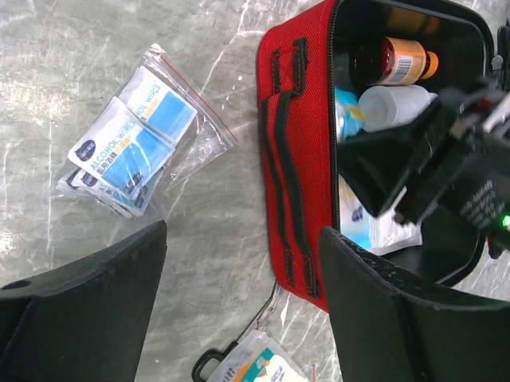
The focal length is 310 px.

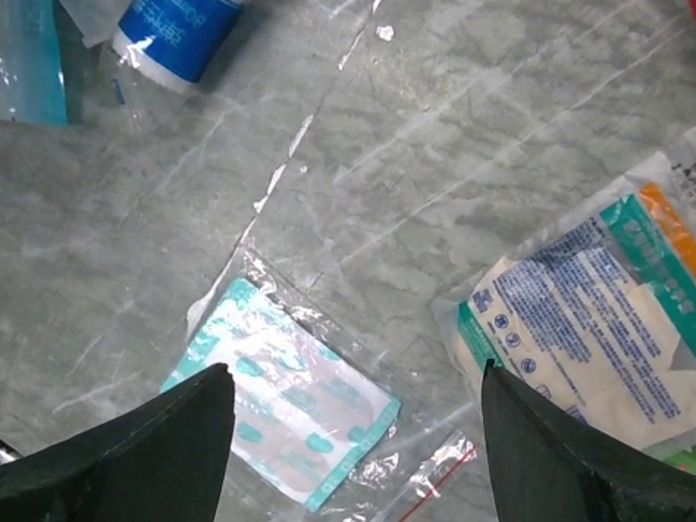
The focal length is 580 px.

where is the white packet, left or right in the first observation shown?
left
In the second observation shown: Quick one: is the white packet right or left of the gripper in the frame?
right
